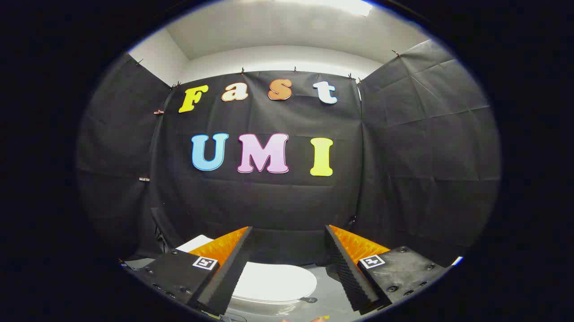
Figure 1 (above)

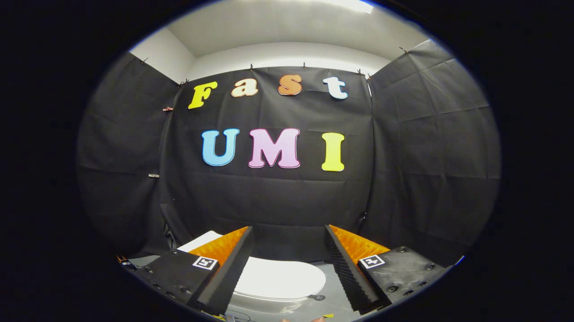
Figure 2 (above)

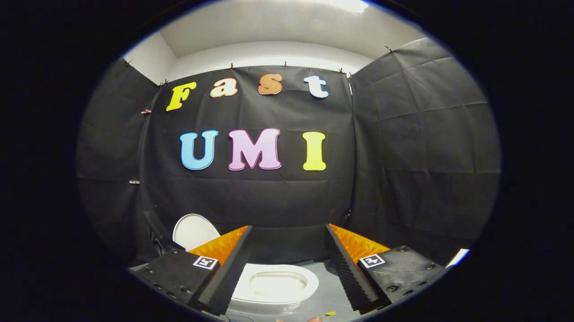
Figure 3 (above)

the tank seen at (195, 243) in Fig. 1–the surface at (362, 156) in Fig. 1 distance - 129cm
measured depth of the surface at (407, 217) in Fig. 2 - 61cm
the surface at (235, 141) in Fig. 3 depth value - 93cm
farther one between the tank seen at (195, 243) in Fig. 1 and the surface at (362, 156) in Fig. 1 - the surface at (362, 156) in Fig. 1
